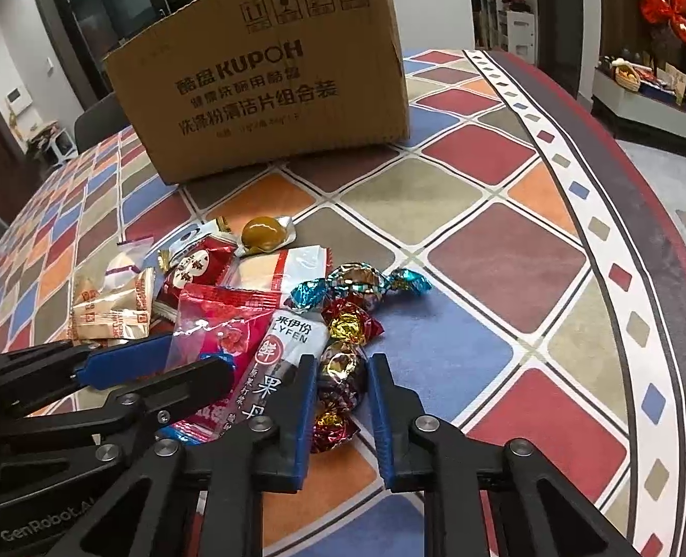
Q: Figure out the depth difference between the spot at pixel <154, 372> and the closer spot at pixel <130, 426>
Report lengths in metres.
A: Roughly 0.057 m
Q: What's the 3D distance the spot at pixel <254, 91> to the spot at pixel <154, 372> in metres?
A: Roughly 0.190 m
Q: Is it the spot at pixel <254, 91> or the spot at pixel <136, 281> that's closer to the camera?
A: The spot at pixel <136, 281>
